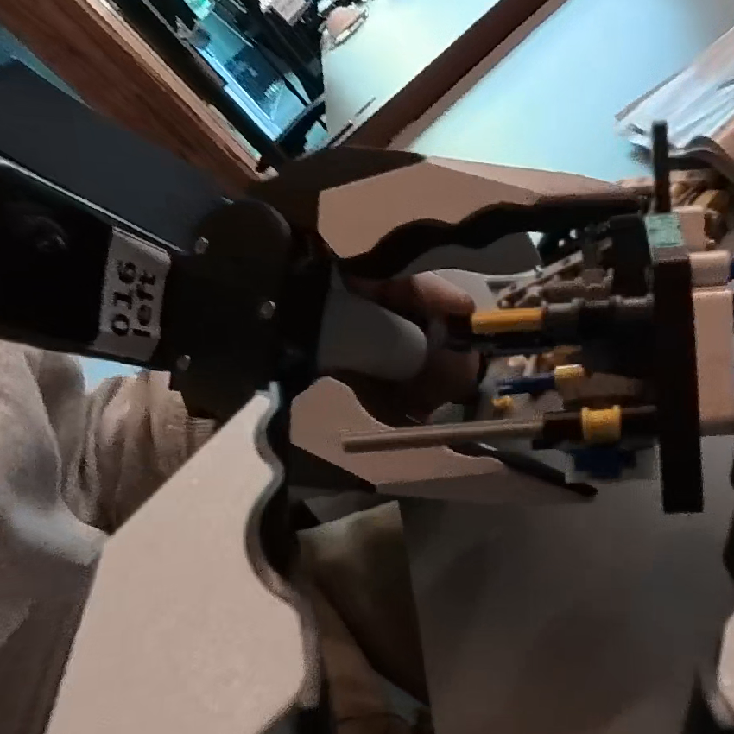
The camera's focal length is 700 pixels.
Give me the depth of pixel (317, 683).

The distance between the lens and pixel (317, 683) is 7.2 cm.

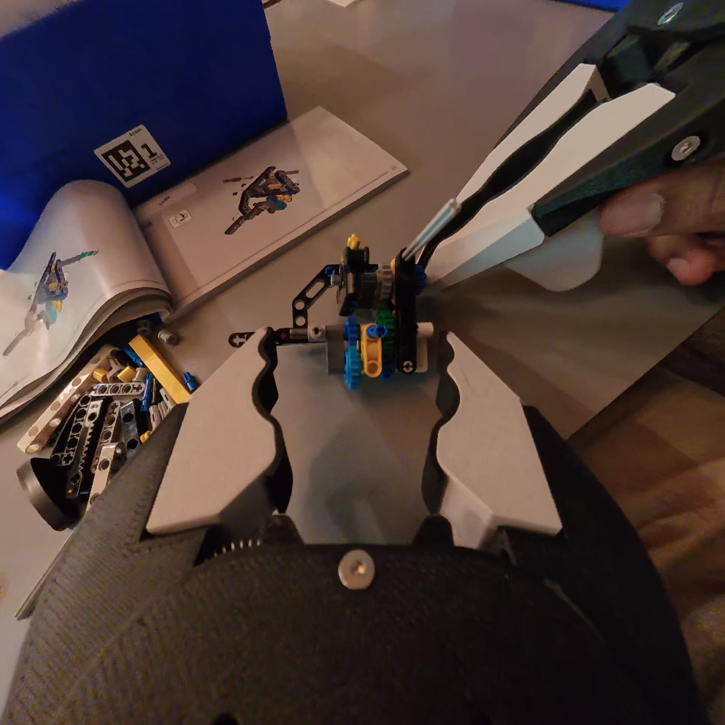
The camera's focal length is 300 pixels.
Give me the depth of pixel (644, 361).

The distance between the lens and pixel (644, 361) is 14.1 cm.

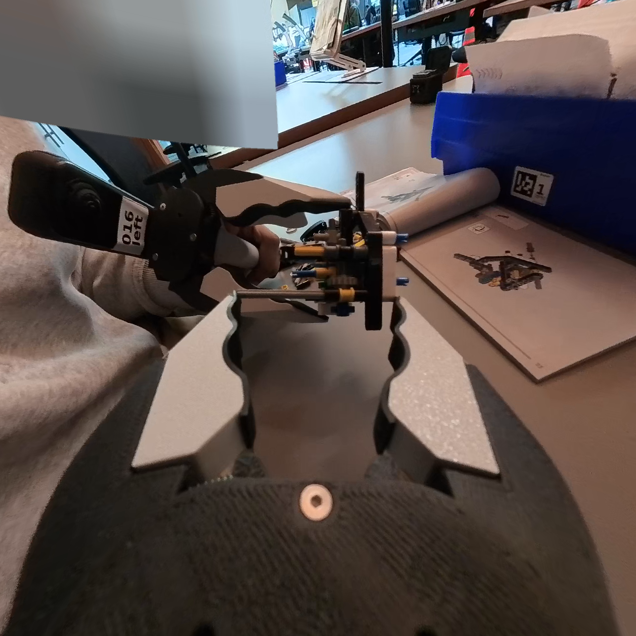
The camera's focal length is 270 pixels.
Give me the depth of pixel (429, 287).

The distance between the lens and pixel (429, 287) is 25.1 cm.

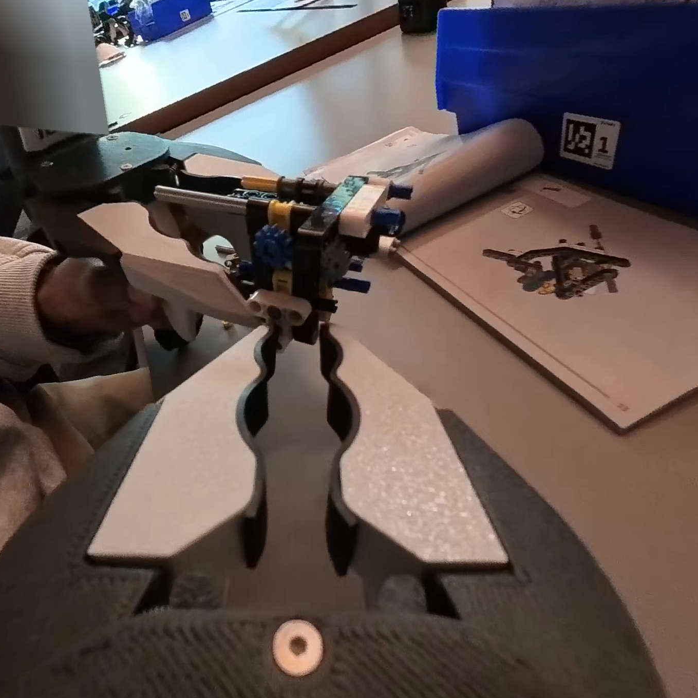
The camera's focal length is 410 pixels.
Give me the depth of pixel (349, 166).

The distance between the lens and pixel (349, 166) is 41.6 cm.

